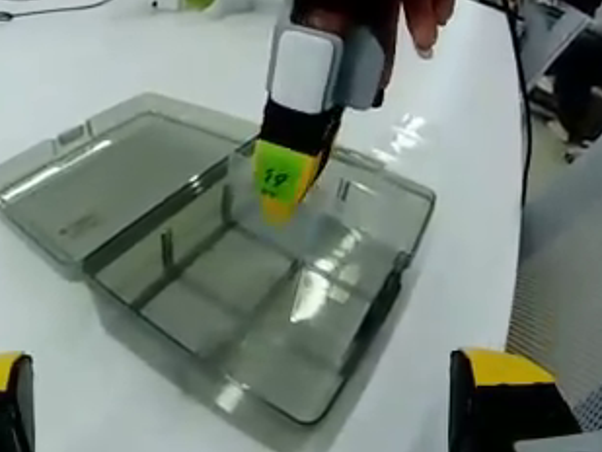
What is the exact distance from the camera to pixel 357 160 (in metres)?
0.248

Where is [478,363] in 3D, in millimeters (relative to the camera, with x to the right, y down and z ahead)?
(50, 39, 103)

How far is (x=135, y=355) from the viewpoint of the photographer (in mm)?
175

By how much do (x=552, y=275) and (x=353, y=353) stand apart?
17.9 cm

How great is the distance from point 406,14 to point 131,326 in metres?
0.195

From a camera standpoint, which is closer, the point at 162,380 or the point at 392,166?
the point at 162,380

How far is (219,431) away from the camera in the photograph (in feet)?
0.520

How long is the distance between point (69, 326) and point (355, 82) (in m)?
0.175

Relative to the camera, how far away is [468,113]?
455mm

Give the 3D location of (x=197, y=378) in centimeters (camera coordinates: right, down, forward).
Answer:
(-4.4, 7.1, 17.4)

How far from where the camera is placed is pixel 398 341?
210 millimetres

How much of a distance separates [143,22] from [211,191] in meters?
0.465

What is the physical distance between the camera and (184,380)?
17.2cm

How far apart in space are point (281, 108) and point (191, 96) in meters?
0.243

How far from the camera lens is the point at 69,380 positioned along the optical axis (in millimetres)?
156

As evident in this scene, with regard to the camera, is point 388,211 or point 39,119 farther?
point 39,119

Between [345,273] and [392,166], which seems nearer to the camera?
[345,273]

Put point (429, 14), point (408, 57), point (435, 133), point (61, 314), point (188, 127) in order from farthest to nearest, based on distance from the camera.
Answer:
point (408, 57) → point (435, 133) → point (188, 127) → point (61, 314) → point (429, 14)

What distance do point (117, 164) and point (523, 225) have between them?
0.333 m

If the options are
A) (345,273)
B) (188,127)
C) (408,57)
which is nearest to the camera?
(345,273)

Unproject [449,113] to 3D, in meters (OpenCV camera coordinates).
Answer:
(0.176, -0.124, 0.445)

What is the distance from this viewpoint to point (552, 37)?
1276 mm

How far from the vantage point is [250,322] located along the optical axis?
203 mm
